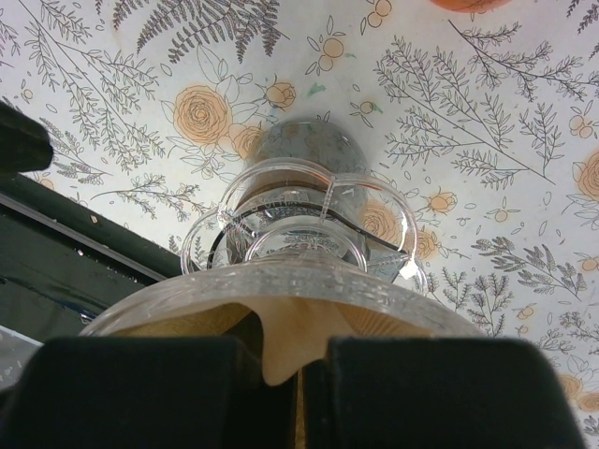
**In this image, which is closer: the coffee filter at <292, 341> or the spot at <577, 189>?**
The coffee filter at <292, 341>

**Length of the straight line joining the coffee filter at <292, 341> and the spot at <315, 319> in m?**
Approximately 0.015 metres

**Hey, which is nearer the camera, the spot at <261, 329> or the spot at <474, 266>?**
The spot at <261, 329>

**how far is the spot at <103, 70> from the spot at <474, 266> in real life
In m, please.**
Approximately 0.308 metres

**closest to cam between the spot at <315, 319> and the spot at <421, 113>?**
The spot at <315, 319>

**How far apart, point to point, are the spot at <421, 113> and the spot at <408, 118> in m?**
Approximately 0.009 metres

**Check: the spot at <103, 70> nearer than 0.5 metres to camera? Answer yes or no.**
Yes

